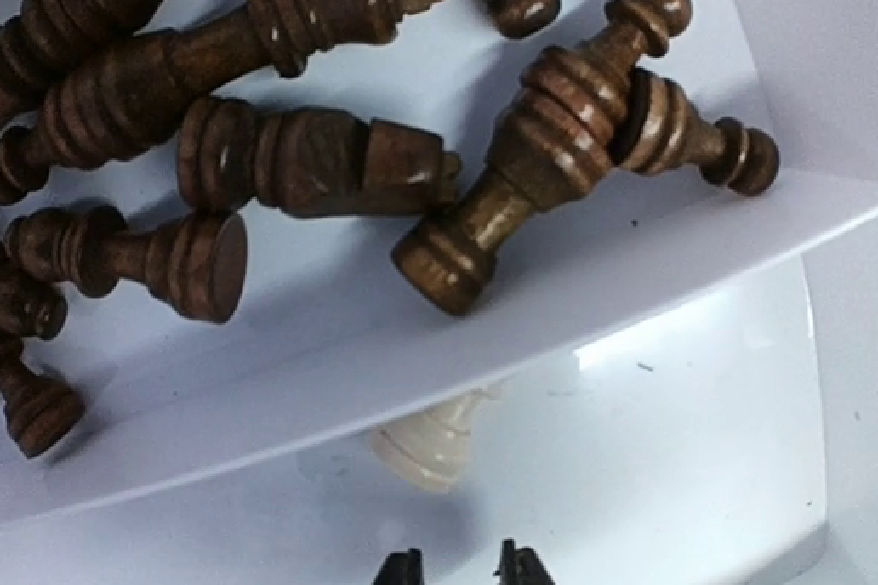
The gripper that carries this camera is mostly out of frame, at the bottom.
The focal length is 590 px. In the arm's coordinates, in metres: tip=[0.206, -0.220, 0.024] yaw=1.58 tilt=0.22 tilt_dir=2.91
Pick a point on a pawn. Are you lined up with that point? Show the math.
Pawn: at (45, 407)
Going straight down, the gripper lands at: (458, 533)
Error right in the picture ≈ -0.074 m
Error up in the picture ≈ 0.032 m
Picture right, in the arm's axes = (cos(yaw), sin(yaw)) = (cos(1.58), sin(1.58)) = (-0.009, 1.000)
Picture up, in the arm's axes = (-sin(yaw), cos(yaw)) = (-1.000, -0.009)
Move = error right × picture right + error up × picture up = -0.074 × (-0.009, 1.000) + 0.032 × (-1.000, -0.009) = (-0.031, -0.074) m
Goal = tip + move = (0.206, -0.220) + (-0.031, -0.074) = (0.175, -0.294) m
Distance to move = √((-0.031)² + (-0.074)²) = 0.080 m
Lined up (within 0.02 m)? 0.080 ≥ 0.02, so no
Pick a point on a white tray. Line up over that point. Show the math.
White tray: at (797, 45)
Going straight down, the gripper lands at: (458, 533)
Error right in the picture ≈ 0.052 m
Error up in the picture ≈ 0.089 m
Picture right, in the arm's axes = (cos(yaw), sin(yaw)) = (cos(1.58), sin(1.58)) = (-0.009, 1.000)
Picture up, in the arm's axes = (-sin(yaw), cos(yaw)) = (-1.000, -0.009)
Move = error right × picture right + error up × picture up = 0.052 × (-0.009, 1.000) + 0.089 × (-1.000, -0.009) = (-0.089, 0.051) m
Goal = tip + move = (0.206, -0.220) + (-0.089, 0.051) = (0.117, -0.169) m
Distance to move = √((-0.089)² + 0.051²) = 0.103 m
Lined up before moving (within 0.02 m)? 0.103 ≥ 0.02, so no
